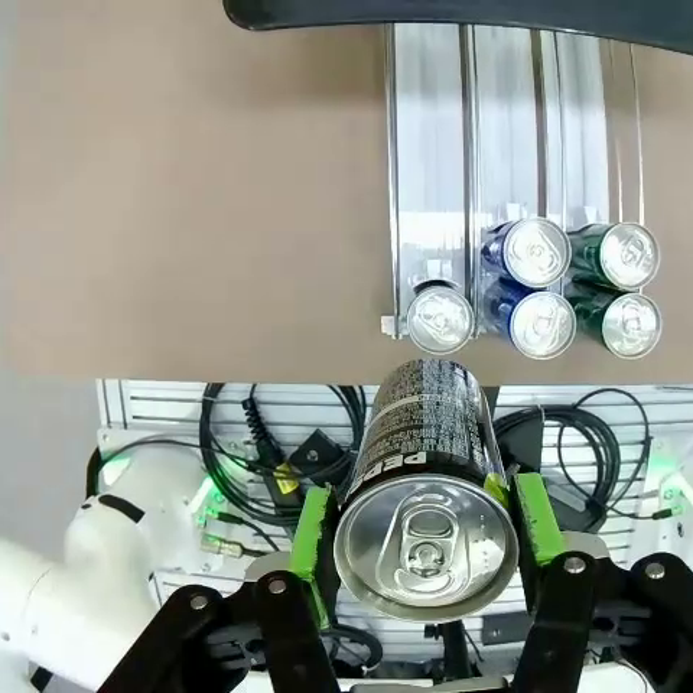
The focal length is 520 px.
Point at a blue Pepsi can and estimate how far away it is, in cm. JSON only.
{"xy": [536, 321], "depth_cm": 37.8}
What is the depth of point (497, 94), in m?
0.47
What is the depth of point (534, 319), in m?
0.38
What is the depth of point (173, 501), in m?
0.62
